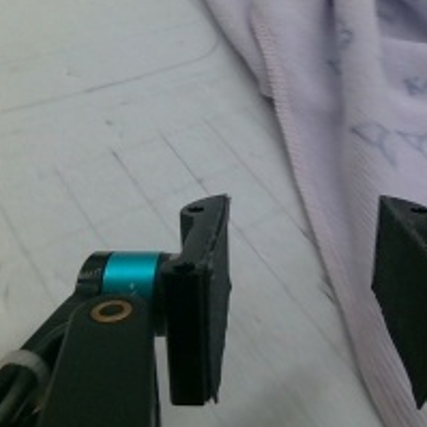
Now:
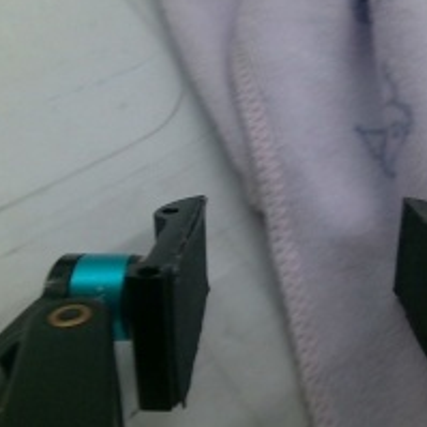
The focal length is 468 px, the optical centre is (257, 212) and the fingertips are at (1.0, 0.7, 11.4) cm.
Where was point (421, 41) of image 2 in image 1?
[363, 11]
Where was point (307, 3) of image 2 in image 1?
out of view
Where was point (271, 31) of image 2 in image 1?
[276, 2]
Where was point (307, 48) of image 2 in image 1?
[298, 13]
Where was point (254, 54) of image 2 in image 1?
[265, 11]
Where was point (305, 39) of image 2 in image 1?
[297, 8]
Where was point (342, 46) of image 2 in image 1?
[319, 15]
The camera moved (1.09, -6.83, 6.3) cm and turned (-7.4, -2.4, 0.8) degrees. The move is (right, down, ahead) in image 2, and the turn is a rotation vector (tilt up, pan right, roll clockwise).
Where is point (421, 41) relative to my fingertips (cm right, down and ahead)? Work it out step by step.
In image 1: (363, 11)
Lens distortion: small
With the camera's turn undone = (363, 11) rotated by (7.4, 2.4, -0.8) degrees = (388, -70)
Shift in y = -70 - 41 = -111 px
Pixels from centre = -70 - 212 = -282 px
Depth = (focal length * move down - pixels from centre * move ahead) / shift = (468 * (-6.83) - (-282) * 6.3) / (-111) = (-3196.44 - (-1776.6)) / (-111) = -1419.84 / (-111) = 12.8 cm
Right of the camera = (x - centre x) * depth / focal length = (421 - 257) * 12.8 / 468 = 4.5 cm
Down from the camera = (y - centre y) * depth / focal length = (41 - 212) * 12.8 / 468 = -4.7 cm
Offset = (right, down, depth) - fingertips = (4.5, -4.7, 12.8) - (1.0, 0.7, 11.4) = (3.5, -5.4, 1.4) cm
Between the fingers? no
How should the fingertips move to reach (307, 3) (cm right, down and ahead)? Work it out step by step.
In image 1: out of view, so can't triangulate
Depth: about 14.5 cm
Right of the camera = (x - centre x) * depth / focal length = (307 - 257) * 14.5 / 468 = 1.5 cm
Down from the camera = (y - centre y) * depth / focal length = (3 - 212) * 14.5 / 468 = -6.5 cm
Offset = (right, down, depth) - fingertips = (1.5, -6.5, 14.5) - (1.0, 0.7, 11.4) = (0.5, -7.2, 3.1) cm
Between the fingers? no
